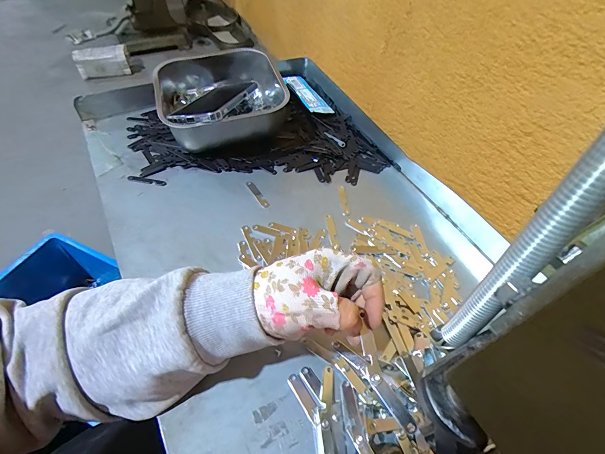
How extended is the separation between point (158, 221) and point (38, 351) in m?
0.192

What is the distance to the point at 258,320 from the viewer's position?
23.6 cm

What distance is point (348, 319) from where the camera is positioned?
22.9 centimetres

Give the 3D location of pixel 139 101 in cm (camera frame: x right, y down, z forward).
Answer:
(-26.8, -20.6, 55.2)

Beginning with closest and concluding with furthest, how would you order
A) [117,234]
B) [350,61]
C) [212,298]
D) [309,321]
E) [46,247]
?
[309,321] → [212,298] → [117,234] → [46,247] → [350,61]

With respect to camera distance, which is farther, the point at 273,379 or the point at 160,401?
the point at 273,379

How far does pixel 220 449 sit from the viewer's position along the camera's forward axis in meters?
0.264

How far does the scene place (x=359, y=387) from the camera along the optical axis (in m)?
0.303

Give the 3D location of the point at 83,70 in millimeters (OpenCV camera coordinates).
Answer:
(-1234, -880, 1906)

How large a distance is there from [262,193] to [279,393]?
0.825 ft

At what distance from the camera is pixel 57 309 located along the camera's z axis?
0.262 meters

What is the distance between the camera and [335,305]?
227 millimetres

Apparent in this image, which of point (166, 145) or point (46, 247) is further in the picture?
point (46, 247)

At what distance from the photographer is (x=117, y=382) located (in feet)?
0.806

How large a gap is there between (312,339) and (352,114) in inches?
15.17

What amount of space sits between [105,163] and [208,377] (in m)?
0.342

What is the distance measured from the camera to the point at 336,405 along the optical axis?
29.0 centimetres

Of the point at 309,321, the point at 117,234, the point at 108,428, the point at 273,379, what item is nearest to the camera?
the point at 309,321

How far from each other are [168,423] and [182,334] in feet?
0.327

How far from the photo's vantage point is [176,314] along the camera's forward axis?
23.8 centimetres

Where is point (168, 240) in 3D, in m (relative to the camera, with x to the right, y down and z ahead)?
(-0.158, 0.016, 0.392)

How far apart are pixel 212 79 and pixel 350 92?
137.7cm

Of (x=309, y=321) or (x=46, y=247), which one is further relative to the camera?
(x=46, y=247)
